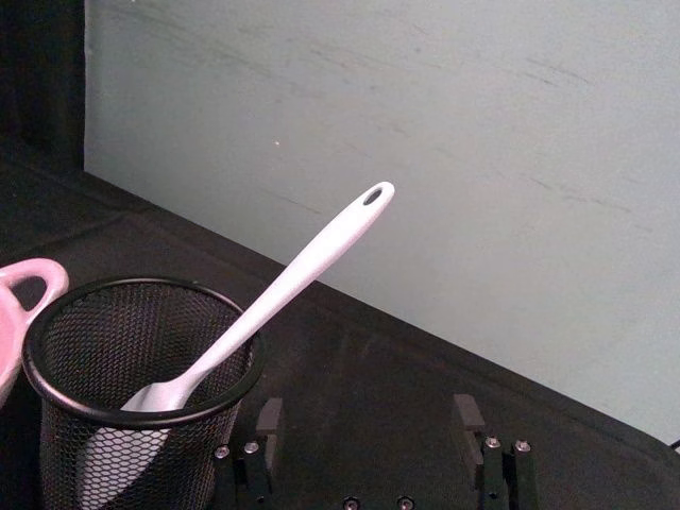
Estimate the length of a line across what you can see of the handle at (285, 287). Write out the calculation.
True span ≈ 13.0 cm
Endpoints: (190, 384), (390, 183)
Span in pixels = √((390 − 190)² + (384 − 183)²) = 284 px
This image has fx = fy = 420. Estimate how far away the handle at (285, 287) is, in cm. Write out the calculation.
Depth = focal length × true span / span in pixels = 420 × 13.0 / 284 = 19.2 cm
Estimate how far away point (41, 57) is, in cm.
73.4
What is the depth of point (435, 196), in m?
0.683
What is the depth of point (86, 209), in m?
0.425
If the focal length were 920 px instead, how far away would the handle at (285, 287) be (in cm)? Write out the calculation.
Depth = focal length × true span / span in pixels = 920 × 13.0 / 284 = 42.1 cm
